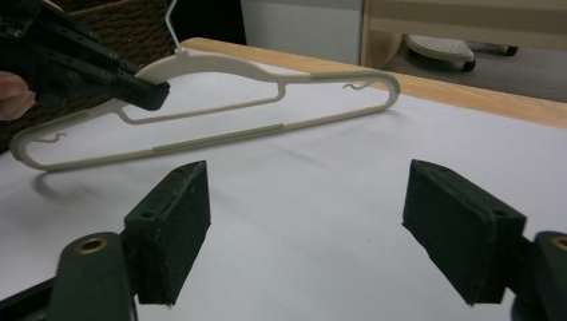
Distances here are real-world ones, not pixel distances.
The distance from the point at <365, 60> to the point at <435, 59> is 22.6 inches.
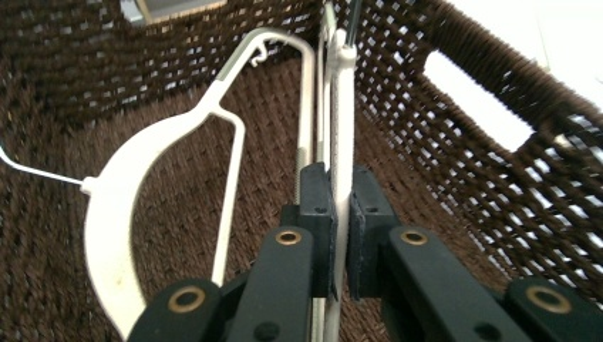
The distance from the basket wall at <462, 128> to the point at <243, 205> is 6.4 inches.
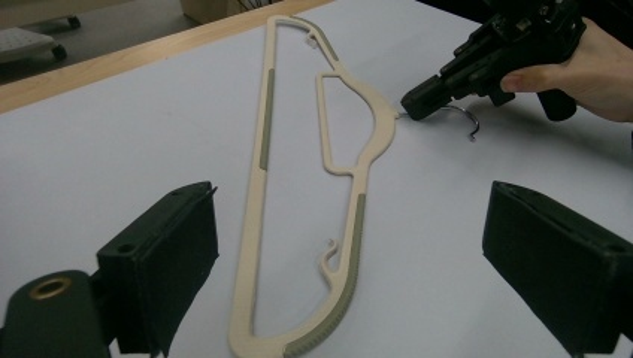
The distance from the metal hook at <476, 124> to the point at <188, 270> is 12.0 inches.
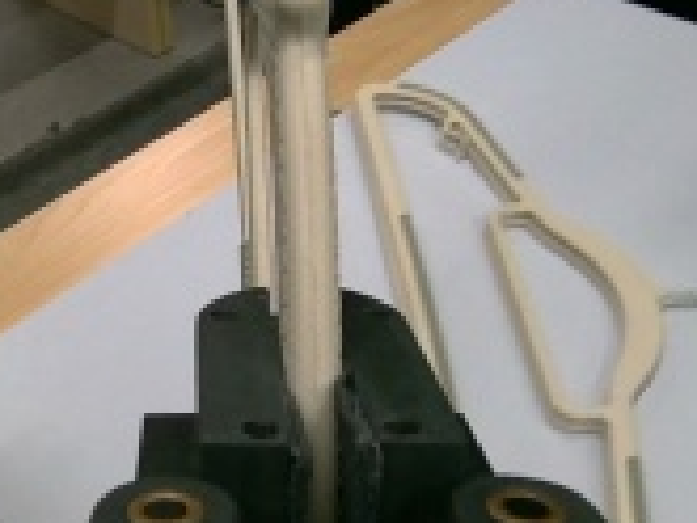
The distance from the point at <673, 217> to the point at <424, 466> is 20.1 inches.
